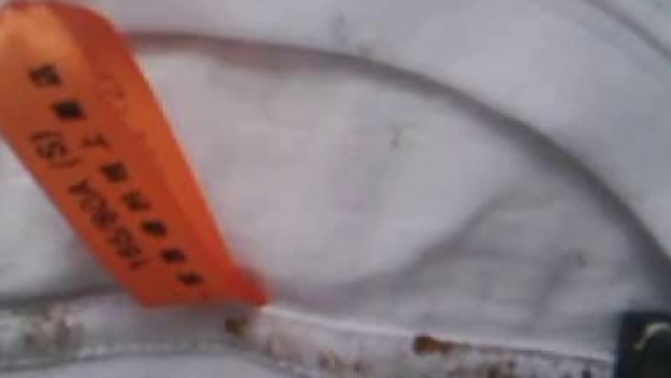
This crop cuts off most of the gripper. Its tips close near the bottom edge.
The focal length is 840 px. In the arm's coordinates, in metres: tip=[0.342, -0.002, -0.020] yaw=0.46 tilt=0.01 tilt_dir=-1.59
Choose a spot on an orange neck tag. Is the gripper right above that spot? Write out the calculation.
Orange neck tag: pixel (110, 160)
Where the gripper would land: (288, 373)
Offset right in the picture ≈ -0.022 m
Offset up in the picture ≈ 0.035 m
Picture right, in the arm's axes = (cos(yaw), sin(yaw)) = (cos(0.46), sin(0.46)) = (0.896, 0.444)
Picture up, in the arm's axes = (-sin(yaw), cos(yaw)) = (-0.444, 0.896)
Move = offset right × picture right + offset up × picture up = -0.022 × (0.896, 0.444) + 0.035 × (-0.444, 0.896) = (-0.035, 0.022) m
Goal = tip + move = (0.342, -0.002) + (-0.035, 0.022) = (0.307, 0.020) m
Length of the move = √((-0.035)² + 0.022²) = 0.041 m
Lined up (within 0.02 m)? 0.041 ≥ 0.02, so no
